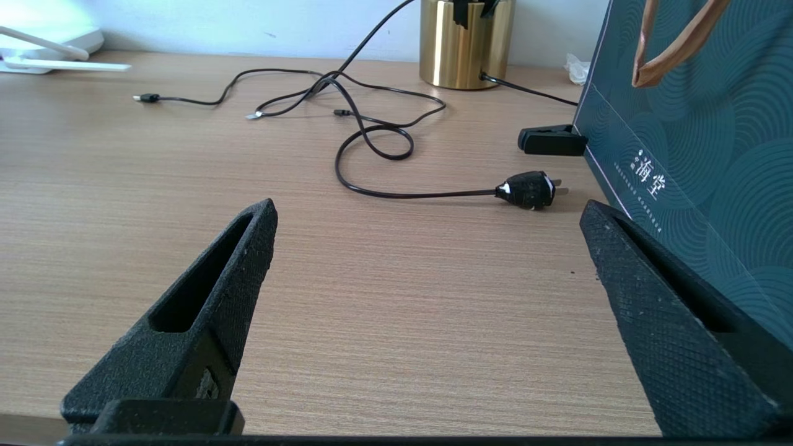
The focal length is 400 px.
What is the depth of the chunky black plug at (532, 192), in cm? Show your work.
Real size ≈ 2.8 cm
Edges: (532, 171), (532, 209)
Apparent size = 209 - 171 = 38 px
Distance from the camera = focal length × real size / apparent size = 400 × 2.8 / 38 = 29.5 cm
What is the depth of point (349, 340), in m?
0.217
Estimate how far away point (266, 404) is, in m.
0.189
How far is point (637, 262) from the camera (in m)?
0.094
